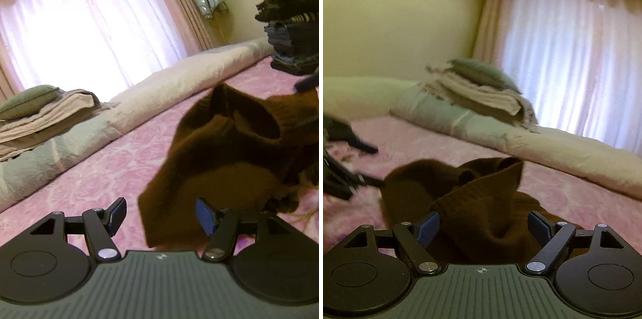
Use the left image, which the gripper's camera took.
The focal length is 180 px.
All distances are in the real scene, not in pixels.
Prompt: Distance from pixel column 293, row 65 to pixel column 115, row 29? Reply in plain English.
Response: Pixel column 293, row 65 lies at a distance from pixel column 115, row 29 of about 59.4 inches.

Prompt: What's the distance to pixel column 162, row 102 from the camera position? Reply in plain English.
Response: The distance between the camera and pixel column 162, row 102 comes out to 26.7 inches.

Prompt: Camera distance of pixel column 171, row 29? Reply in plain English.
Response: Seen from the camera, pixel column 171, row 29 lies at a depth of 58.1 inches.

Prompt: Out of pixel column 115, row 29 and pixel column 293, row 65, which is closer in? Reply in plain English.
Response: Looking at pixel column 115, row 29 and pixel column 293, row 65, the camera sits closer to pixel column 293, row 65.

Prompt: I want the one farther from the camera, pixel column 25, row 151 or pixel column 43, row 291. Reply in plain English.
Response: Of pixel column 25, row 151 and pixel column 43, row 291, the one sitting further away is pixel column 25, row 151.

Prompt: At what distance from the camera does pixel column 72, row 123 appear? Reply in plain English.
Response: Pixel column 72, row 123 sits 27.6 inches from the camera.

